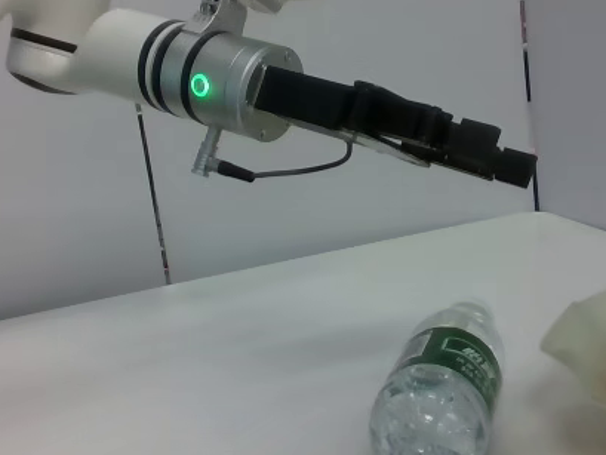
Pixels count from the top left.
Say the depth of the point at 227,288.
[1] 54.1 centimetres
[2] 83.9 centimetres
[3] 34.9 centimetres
[2] 83.9 centimetres
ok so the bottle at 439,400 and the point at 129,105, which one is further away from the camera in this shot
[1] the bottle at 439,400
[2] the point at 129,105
[2] the point at 129,105
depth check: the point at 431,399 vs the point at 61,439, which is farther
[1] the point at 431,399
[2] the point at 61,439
[2] the point at 61,439
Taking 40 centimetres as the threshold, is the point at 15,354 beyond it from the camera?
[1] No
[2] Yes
[2] Yes
